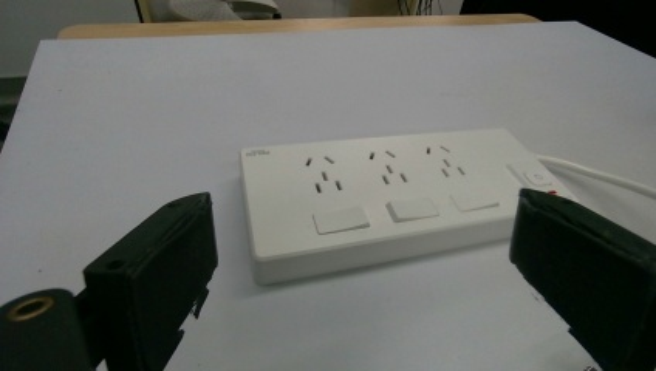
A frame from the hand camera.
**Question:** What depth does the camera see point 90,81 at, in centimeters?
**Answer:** 29.7 centimeters.

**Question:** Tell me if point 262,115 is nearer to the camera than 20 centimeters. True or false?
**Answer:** False.

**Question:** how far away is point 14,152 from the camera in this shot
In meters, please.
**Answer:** 0.227 meters.

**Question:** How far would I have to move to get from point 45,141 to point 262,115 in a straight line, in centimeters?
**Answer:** 15.7 centimeters.

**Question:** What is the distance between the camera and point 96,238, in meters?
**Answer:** 0.188 meters.

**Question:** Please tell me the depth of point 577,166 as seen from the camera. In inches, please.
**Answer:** 10.6 inches.

